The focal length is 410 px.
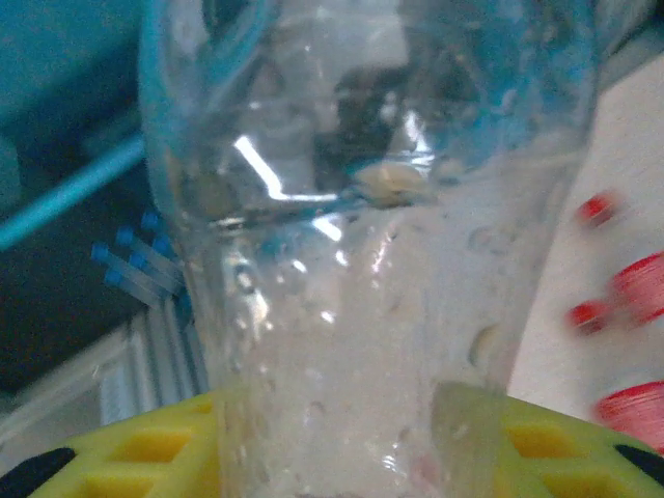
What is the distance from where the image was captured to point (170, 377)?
1.665 ft

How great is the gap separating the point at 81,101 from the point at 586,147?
0.519m

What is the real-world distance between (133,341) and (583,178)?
1.980ft

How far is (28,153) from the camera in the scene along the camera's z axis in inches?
14.57

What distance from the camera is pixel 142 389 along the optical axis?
513 millimetres

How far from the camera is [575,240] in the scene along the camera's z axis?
0.416 meters

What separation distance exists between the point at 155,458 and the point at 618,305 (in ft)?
1.330

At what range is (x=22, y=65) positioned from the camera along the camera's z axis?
32.4 cm

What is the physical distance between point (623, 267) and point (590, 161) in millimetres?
136

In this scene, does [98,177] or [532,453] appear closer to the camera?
[532,453]

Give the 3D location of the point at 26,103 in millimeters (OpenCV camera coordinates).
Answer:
(-262, -128, 342)

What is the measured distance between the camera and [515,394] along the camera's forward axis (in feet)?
1.196

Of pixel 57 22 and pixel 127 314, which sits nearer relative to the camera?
pixel 57 22

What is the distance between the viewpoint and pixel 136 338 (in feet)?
1.841

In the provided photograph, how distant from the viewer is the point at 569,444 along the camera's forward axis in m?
0.065

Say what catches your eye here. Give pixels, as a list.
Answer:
- clear plastic bottle (374, 312)

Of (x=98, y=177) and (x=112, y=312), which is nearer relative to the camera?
(x=98, y=177)

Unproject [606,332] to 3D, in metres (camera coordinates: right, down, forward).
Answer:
(0.244, 0.071, 0.360)
